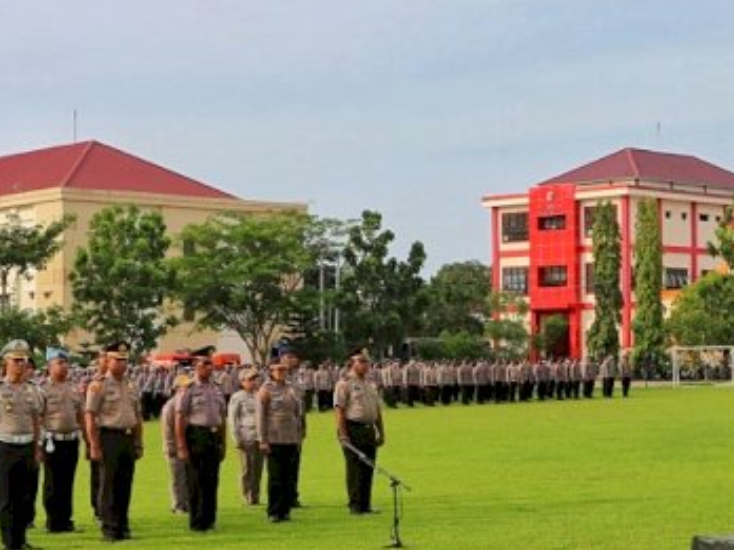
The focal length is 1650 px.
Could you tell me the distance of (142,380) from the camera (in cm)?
4026

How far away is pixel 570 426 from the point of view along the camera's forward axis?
33.1m

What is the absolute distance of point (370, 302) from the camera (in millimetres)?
62294

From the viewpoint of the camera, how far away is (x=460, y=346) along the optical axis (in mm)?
69486

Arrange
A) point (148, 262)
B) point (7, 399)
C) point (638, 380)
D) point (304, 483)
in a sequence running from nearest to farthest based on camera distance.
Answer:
point (7, 399) < point (304, 483) < point (148, 262) < point (638, 380)

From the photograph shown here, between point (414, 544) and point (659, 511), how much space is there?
3.22 m

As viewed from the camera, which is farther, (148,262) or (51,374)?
(148,262)

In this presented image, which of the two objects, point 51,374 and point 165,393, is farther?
point 165,393

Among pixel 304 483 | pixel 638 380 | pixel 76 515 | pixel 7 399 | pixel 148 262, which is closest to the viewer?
pixel 7 399

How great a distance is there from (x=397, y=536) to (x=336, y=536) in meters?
1.15

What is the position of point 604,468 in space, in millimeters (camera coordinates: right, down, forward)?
(3126, 2558, 21712)

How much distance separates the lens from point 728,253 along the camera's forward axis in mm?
69605

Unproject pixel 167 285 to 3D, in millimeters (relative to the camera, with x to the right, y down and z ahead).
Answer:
(-7055, 376, 58708)

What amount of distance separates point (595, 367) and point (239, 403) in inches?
1506

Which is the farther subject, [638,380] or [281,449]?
[638,380]

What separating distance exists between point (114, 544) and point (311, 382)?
96.5 feet

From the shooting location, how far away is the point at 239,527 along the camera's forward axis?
15.7m

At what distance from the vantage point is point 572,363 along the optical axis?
54448 millimetres

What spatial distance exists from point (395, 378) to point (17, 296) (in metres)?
35.1

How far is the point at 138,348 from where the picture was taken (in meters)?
58.9

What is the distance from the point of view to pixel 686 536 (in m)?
13.8

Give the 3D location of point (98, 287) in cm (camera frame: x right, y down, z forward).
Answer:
(-944, 45, 5829)

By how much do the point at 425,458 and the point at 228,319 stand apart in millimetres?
36229
